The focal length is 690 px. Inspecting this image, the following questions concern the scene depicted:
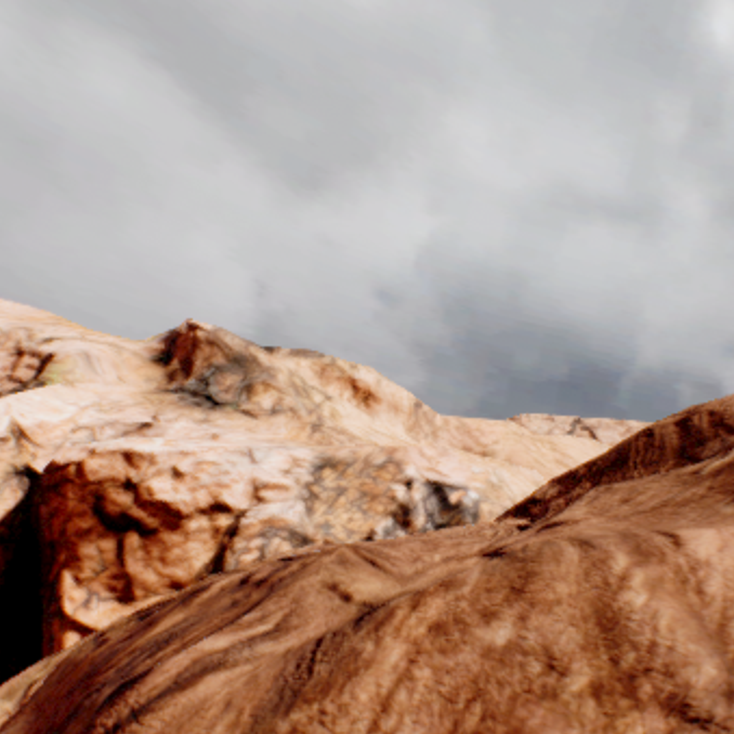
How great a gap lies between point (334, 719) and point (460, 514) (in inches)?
873

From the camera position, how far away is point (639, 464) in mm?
13003

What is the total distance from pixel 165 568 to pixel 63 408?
11.7m

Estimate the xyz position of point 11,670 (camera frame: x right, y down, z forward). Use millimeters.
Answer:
(-12247, 10679, 25062)

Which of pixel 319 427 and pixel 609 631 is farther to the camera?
pixel 319 427

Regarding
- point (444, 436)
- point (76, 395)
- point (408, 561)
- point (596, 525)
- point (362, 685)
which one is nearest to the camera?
point (362, 685)

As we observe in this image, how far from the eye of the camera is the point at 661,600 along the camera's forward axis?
16.7ft

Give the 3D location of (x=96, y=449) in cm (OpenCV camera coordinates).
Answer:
(-938, 300, 2531)

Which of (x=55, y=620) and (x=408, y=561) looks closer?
(x=408, y=561)

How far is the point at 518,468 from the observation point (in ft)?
103

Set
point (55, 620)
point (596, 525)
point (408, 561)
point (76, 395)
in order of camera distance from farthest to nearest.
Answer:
point (76, 395)
point (55, 620)
point (408, 561)
point (596, 525)

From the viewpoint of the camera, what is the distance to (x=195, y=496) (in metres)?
25.0

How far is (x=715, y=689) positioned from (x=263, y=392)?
110ft

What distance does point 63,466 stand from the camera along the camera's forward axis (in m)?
24.8

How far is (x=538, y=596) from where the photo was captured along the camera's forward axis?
530 cm

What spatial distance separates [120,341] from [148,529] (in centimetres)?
2041

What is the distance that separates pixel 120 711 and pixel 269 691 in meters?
1.43

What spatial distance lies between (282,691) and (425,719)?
4.10 ft

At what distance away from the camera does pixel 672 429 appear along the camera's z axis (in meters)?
13.2

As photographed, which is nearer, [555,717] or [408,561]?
[555,717]

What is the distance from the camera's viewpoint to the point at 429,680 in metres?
4.78

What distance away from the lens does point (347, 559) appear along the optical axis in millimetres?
8347

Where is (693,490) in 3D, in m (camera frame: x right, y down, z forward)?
(3.94, 1.51, 7.93)
